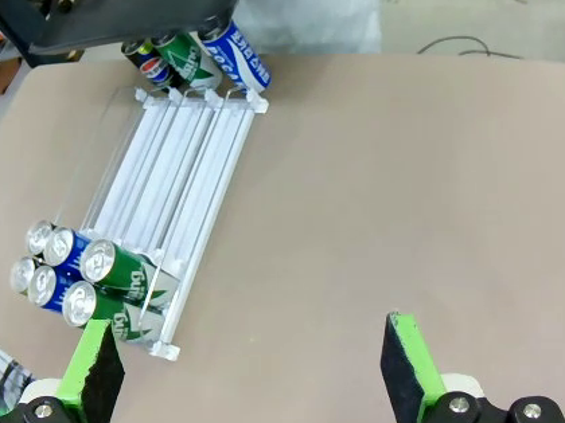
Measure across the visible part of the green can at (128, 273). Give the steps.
Physical span: about 5.0 cm
Opposite edges: (118, 294), (137, 255)
Span in the image = sqrt((137 - 118)^2 + (294 - 255)^2) = 43 px
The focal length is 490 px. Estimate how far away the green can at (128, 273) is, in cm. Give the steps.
Distance from the camera = focal length * physical span / span in the image = 490 * 5.0 / 43 = 57.0 cm
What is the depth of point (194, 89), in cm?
77.4
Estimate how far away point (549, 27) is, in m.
1.52
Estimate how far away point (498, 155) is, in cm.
52.3
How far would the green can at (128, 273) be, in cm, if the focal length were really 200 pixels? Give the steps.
Distance from the camera = focal length * physical span / span in the image = 200 * 5.0 / 43 = 23.3 cm
